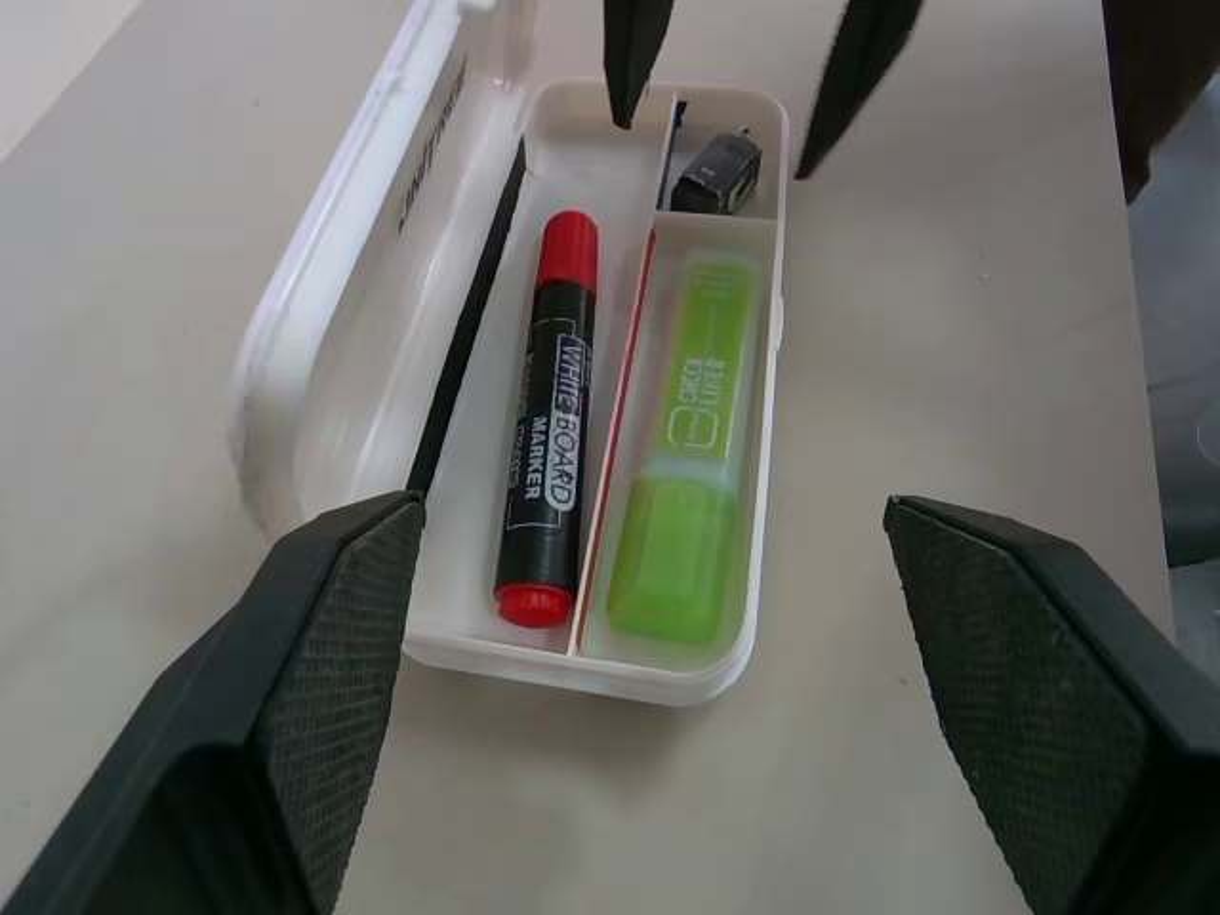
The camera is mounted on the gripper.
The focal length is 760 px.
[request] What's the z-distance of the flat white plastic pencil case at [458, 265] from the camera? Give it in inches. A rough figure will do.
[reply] About 9 inches
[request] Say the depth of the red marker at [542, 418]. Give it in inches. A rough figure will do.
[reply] About 7 inches
